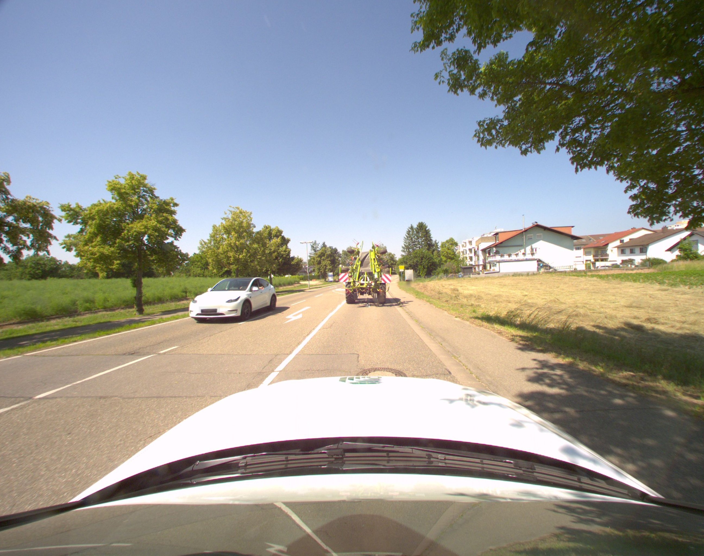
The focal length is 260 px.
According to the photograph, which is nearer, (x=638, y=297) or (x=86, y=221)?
(x=86, y=221)

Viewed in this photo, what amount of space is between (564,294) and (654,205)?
22.9 metres

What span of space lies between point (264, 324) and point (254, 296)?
2057 mm

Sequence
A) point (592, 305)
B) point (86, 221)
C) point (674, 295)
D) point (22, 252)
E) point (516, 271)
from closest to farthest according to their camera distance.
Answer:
point (22, 252)
point (86, 221)
point (592, 305)
point (674, 295)
point (516, 271)

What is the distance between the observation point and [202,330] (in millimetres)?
8201

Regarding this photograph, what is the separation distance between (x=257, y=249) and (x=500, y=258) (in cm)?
4081

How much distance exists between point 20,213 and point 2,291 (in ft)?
87.3

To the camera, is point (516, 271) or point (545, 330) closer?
point (545, 330)

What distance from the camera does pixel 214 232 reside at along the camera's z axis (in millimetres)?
23830

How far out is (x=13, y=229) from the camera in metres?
9.22

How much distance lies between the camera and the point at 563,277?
3593cm

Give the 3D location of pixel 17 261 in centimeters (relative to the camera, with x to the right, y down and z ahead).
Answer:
(-1289, -55, 1001)

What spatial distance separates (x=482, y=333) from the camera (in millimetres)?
6471

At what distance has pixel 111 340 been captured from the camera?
271 inches

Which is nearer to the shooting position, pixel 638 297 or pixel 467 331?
pixel 467 331

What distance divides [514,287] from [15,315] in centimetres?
3937

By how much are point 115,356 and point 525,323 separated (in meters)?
10.7

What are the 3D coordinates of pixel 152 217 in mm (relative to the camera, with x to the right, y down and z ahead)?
(-11814, -3387, 15203)

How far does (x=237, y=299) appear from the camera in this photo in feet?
33.3

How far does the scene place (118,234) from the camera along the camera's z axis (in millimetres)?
14880

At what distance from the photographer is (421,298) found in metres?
16.1

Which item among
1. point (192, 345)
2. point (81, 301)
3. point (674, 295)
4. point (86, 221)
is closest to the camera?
point (192, 345)

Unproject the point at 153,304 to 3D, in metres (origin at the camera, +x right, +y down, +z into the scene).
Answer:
(-18.53, 2.52, 23.98)
